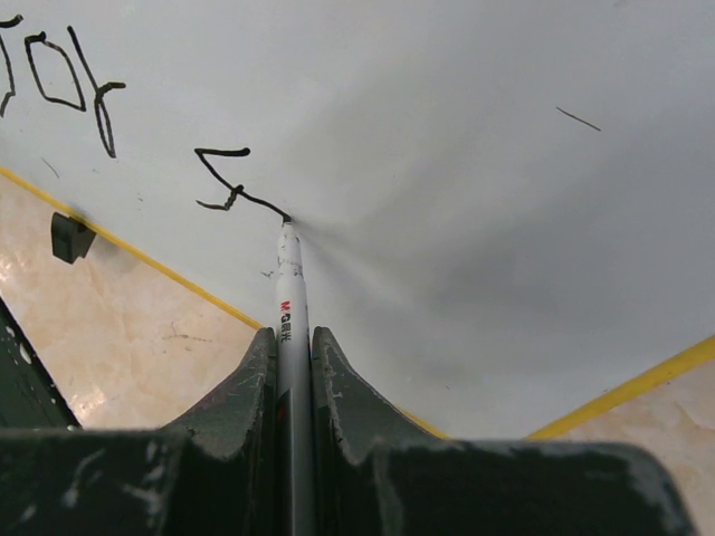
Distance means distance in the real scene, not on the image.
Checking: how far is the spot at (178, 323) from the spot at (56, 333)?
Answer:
8.6 centimetres
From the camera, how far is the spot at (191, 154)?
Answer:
18.3 centimetres
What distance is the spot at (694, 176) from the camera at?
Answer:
11.5 centimetres
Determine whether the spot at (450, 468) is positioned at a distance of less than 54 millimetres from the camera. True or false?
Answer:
true
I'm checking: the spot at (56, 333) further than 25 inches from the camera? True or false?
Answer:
false
